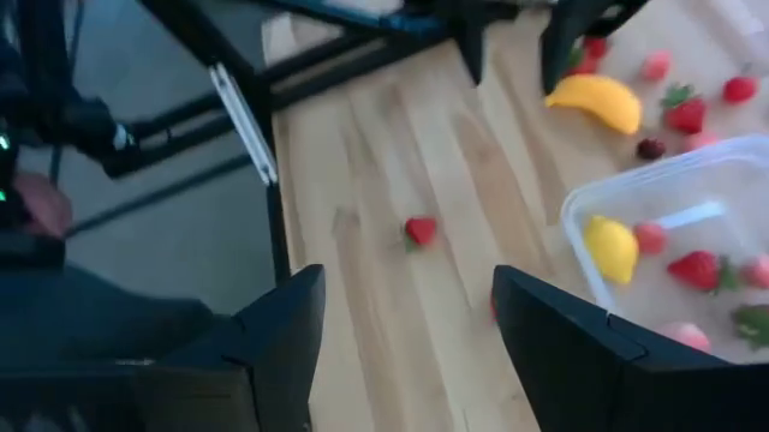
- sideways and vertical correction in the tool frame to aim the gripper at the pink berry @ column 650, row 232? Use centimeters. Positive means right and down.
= [22.5, 7.8]
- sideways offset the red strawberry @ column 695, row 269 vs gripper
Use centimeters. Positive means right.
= 24.7
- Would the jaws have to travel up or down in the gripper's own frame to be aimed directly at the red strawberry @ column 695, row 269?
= down
